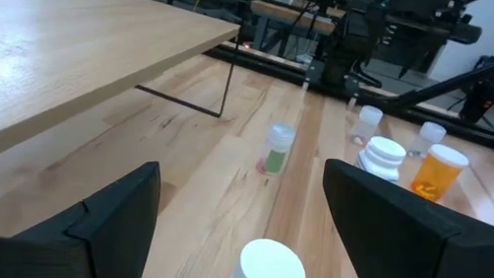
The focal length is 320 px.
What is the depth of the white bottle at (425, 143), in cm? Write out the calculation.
Real span ~ 6.5 cm
Endpoints: (418, 157), (437, 124)
Span in pixels = sqrt((437 - 418)**2 + (157 - 124)**2) = 38 px
Depth = focal length * real span / span in pixels = 320 * 6.5 / 38 = 54.7 cm
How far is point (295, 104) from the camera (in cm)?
64.3
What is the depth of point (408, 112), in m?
0.687
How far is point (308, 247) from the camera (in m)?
0.314
